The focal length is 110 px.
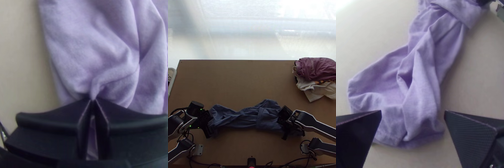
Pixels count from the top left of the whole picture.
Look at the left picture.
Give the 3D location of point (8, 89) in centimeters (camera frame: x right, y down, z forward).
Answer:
(-12.7, 1.4, 14.5)

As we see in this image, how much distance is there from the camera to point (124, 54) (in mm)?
97

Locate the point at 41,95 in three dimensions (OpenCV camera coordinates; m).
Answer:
(-0.058, 0.017, 0.139)

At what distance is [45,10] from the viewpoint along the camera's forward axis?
92 millimetres

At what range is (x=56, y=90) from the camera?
0.121 m

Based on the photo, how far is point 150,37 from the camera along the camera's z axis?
9.0 cm

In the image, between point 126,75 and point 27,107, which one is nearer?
point 126,75

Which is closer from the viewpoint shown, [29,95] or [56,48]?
[56,48]

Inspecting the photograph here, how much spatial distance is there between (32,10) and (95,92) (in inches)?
5.73

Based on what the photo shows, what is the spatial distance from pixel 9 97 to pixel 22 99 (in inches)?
1.27

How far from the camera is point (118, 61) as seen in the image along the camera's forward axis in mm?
98

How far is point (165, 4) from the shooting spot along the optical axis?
0.084 m

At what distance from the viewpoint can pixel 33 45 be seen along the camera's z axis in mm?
127

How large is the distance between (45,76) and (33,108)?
0.054 metres

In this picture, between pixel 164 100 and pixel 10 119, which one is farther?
pixel 10 119

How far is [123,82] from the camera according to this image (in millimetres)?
101

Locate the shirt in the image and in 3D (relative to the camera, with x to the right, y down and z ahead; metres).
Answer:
(106,46), at (0.021, -0.035, 0.096)
